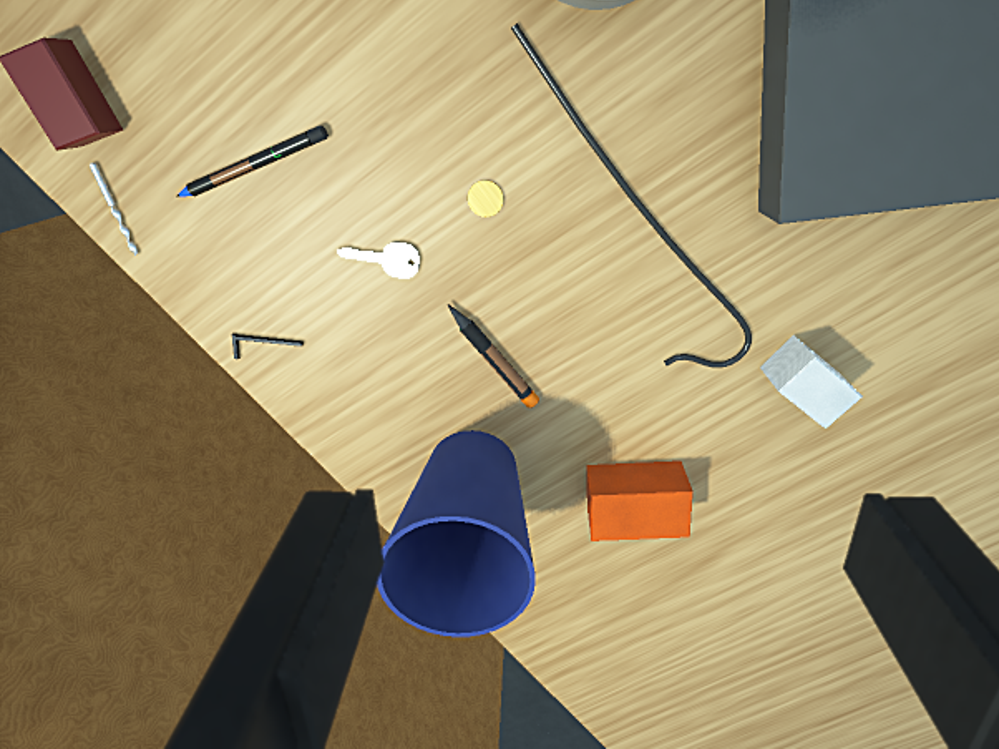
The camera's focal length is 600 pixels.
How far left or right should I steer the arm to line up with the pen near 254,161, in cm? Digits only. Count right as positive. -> -17.2
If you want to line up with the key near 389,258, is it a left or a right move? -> left
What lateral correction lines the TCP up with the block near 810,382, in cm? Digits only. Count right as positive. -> 15.1
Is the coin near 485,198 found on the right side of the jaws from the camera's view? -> No
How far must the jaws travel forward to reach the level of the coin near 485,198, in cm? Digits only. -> 28.8
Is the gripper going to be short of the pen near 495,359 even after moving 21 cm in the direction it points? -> Yes
